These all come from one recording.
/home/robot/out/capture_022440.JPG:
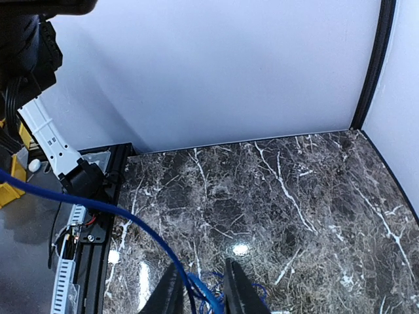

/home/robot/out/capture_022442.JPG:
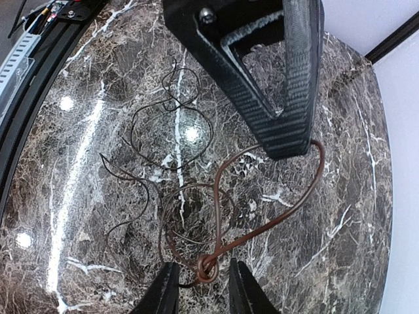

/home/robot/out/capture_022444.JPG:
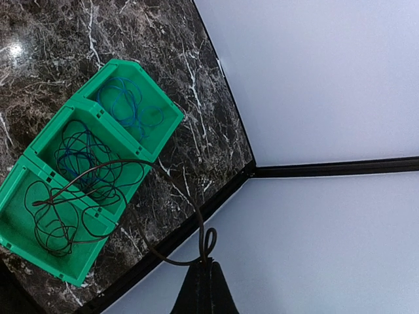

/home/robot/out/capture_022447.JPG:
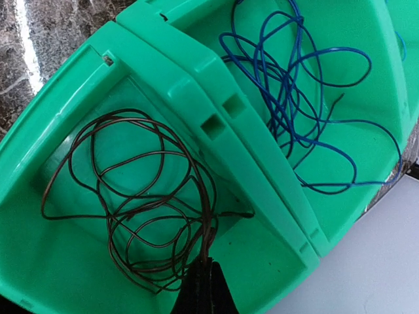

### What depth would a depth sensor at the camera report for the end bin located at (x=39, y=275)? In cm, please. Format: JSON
{"answer_cm": 8}

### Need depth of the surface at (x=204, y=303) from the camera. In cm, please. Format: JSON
{"answer_cm": 6}

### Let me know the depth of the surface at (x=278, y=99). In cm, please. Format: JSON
{"answer_cm": 16}

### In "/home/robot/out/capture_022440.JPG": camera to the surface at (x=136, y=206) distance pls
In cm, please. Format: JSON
{"answer_cm": 49}

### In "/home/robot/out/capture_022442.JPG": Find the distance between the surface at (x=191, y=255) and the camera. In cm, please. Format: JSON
{"answer_cm": 26}

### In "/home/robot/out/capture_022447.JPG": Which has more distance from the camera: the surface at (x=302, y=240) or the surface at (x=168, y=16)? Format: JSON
{"answer": "surface at (x=302, y=240)"}

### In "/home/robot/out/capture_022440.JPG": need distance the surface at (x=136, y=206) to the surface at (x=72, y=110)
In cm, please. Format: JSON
{"answer_cm": 33}

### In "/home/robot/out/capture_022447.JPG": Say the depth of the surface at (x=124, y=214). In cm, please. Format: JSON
{"answer_cm": 15}

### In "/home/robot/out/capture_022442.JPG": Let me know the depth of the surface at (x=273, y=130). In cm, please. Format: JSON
{"answer_cm": 8}

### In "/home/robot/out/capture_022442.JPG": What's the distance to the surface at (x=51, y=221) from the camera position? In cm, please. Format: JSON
{"answer_cm": 23}

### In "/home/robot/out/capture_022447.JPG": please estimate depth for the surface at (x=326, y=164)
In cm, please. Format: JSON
{"answer_cm": 16}

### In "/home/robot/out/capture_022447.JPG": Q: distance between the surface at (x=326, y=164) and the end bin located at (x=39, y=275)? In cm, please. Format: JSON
{"answer_cm": 20}

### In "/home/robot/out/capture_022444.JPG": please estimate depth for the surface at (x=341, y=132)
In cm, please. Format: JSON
{"answer_cm": 54}

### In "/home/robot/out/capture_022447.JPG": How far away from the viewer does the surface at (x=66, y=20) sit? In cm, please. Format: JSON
{"answer_cm": 10}

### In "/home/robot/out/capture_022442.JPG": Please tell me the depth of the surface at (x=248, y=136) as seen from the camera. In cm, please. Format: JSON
{"answer_cm": 33}

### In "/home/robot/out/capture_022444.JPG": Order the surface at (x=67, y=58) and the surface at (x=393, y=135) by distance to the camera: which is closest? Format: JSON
{"answer": "surface at (x=67, y=58)"}

